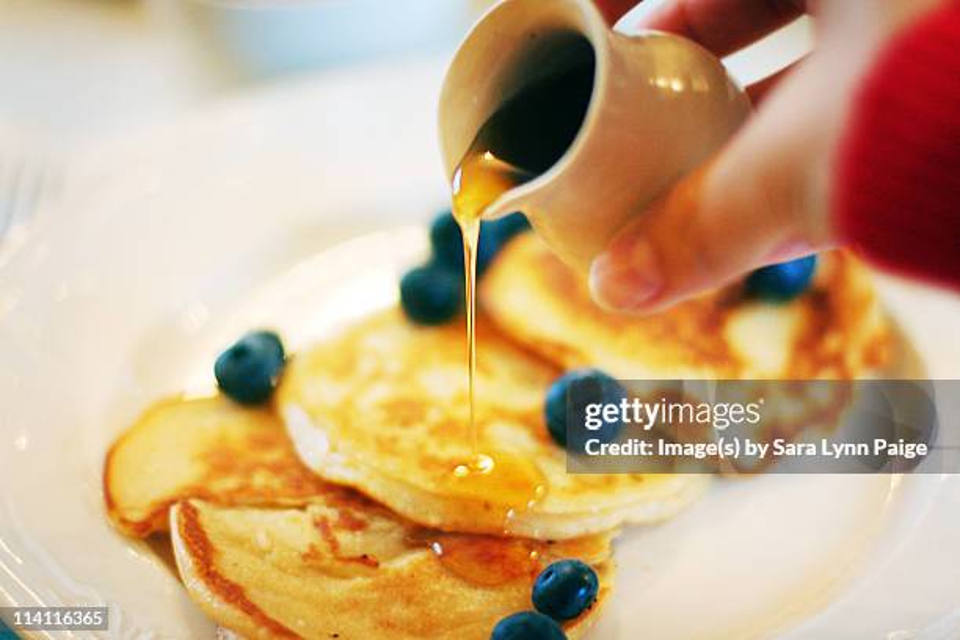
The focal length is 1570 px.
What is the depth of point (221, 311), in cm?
34.9
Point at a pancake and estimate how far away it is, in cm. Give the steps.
Location: (421, 435)
Edge pixels: (286, 372), (669, 516)
Apparent span = sqrt((669 - 286)^2 + (516 - 372)^2) = 409 px
Real span: about 8.0 cm
Depth = focal length * real span / apparent span = 1570 * 8.0 / 409 = 30.7 cm
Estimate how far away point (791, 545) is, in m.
0.295
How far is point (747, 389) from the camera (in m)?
0.316
